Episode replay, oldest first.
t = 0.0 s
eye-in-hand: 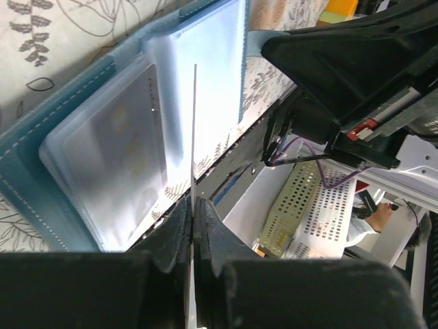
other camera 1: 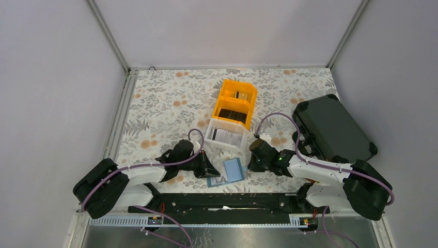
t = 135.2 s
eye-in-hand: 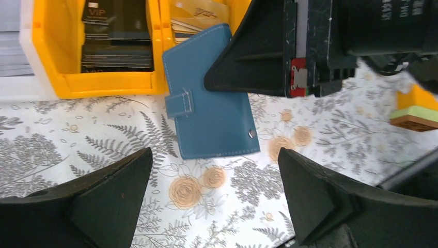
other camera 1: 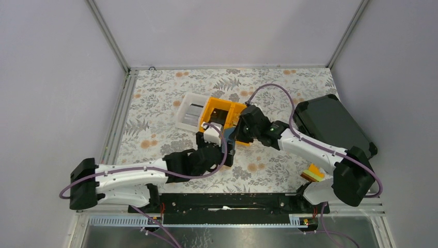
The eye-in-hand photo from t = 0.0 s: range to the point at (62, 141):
8.6cm
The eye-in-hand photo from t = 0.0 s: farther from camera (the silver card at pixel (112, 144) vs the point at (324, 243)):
the point at (324, 243)
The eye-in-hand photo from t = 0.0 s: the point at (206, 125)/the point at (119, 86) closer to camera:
the point at (119, 86)
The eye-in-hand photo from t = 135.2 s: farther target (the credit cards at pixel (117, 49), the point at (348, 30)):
the credit cards at pixel (117, 49)
